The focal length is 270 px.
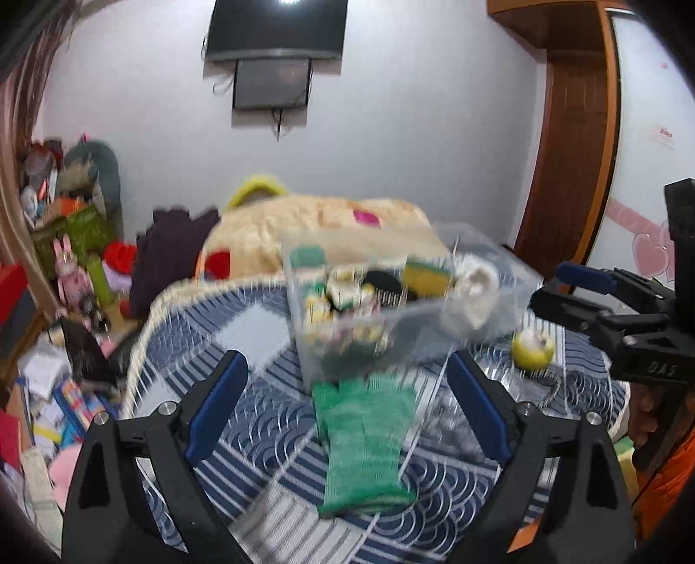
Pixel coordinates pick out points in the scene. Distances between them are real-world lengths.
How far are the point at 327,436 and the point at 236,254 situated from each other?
0.530m

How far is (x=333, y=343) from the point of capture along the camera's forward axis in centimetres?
18.2

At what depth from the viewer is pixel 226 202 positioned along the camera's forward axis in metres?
1.381

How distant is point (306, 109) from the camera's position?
1230mm

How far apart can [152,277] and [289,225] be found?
38.6 cm

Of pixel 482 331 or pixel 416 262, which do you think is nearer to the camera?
pixel 482 331

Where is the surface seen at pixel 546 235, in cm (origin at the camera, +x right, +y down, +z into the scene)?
(162.7, -36.8, 173.5)

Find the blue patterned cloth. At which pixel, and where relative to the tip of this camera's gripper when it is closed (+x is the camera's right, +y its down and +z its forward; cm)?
[256,417], offset (-7.3, 7.4, 5.3)

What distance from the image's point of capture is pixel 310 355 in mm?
181

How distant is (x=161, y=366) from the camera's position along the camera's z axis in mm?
210

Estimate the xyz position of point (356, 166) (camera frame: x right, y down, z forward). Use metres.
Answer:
(0.051, -0.678, 1.493)

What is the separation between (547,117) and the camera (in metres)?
1.434

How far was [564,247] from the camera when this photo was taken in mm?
1552

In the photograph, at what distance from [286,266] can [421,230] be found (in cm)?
19.8

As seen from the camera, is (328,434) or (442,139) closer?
(328,434)

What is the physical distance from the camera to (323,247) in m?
0.316

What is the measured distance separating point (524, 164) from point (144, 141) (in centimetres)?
277.5

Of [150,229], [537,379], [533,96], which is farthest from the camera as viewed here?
[533,96]
